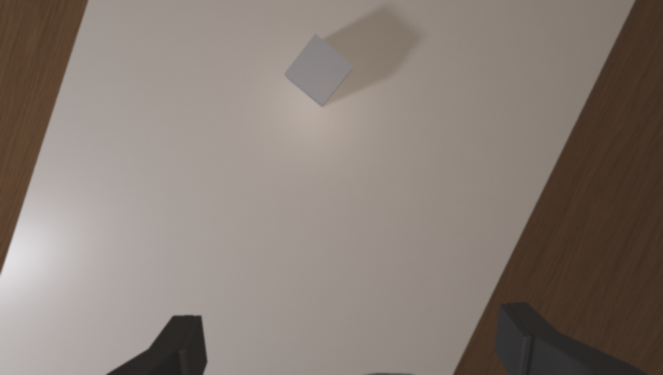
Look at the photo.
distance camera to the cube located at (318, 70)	0.40 m.
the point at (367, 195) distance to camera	0.47 m.
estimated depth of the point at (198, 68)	0.44 m.
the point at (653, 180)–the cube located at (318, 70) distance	1.27 m.
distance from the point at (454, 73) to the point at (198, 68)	0.27 m.
